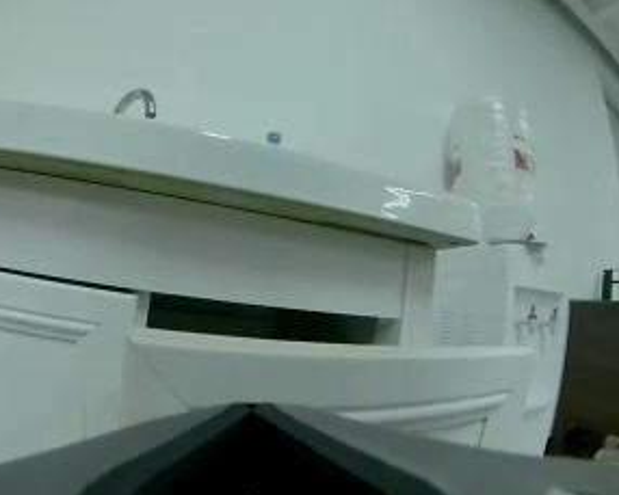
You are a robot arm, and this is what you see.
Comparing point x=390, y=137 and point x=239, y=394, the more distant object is point x=390, y=137.
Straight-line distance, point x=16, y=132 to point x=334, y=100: 0.85 m.
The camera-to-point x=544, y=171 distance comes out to 1.36 m.
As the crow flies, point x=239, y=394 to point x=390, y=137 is 0.98 m.
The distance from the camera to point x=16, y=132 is 0.19 m.
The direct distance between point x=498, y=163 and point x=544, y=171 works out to 0.71 m.
